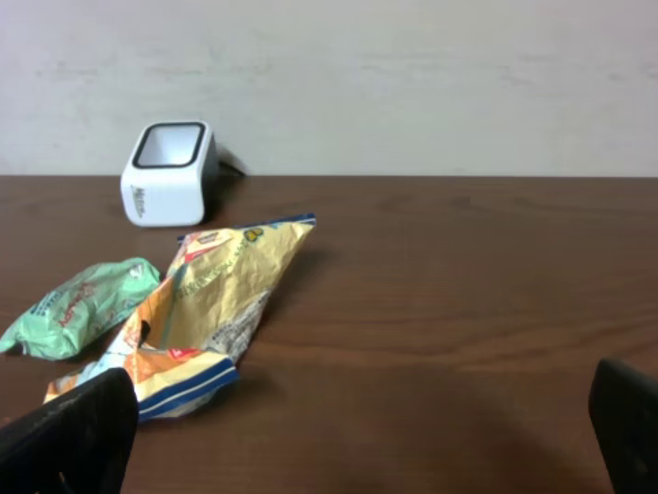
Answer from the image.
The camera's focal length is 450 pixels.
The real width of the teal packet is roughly 4.7 cm.
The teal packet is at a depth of 33.8 cm.
